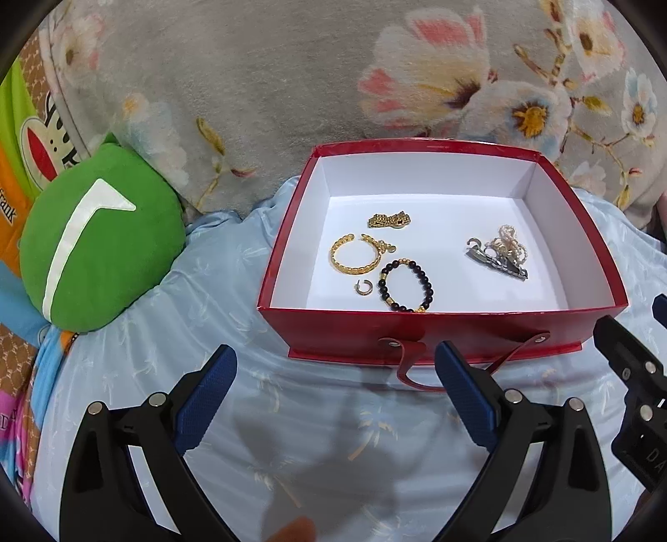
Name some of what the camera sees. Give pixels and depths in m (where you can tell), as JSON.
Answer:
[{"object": "small ring", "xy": [364, 287]}, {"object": "black bead bracelet", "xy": [405, 286]}, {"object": "red box", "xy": [437, 333], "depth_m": 0.166}, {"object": "green plush cushion", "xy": [95, 238]}, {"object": "grey floral blanket", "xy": [333, 74], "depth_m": 0.249}, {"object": "gold chain bracelet", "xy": [356, 259]}]

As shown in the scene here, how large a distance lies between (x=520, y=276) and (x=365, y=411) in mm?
226

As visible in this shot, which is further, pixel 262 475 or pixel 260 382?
pixel 260 382

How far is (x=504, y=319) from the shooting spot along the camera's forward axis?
0.142 meters

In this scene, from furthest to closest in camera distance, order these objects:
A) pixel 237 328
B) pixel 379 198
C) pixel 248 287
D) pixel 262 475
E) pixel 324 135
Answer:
1. pixel 379 198
2. pixel 324 135
3. pixel 248 287
4. pixel 237 328
5. pixel 262 475

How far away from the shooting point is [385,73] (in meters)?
0.241

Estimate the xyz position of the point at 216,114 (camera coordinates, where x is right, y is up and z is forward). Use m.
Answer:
(-0.162, 0.215, 0.278)

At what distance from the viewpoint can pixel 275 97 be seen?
27.3cm

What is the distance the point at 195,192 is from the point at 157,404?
41.0 centimetres

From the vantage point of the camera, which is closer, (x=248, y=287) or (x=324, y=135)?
(x=248, y=287)

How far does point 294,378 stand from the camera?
221 mm

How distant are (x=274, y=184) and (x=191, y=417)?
37.1cm

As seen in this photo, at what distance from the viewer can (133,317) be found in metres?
0.301

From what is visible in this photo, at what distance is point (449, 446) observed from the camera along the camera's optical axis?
6.09 inches

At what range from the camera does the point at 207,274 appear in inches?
12.67

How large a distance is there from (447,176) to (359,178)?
0.127m

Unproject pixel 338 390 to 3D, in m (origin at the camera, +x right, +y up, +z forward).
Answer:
(0.004, -0.104, 0.207)

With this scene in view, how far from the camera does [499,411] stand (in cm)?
6.1
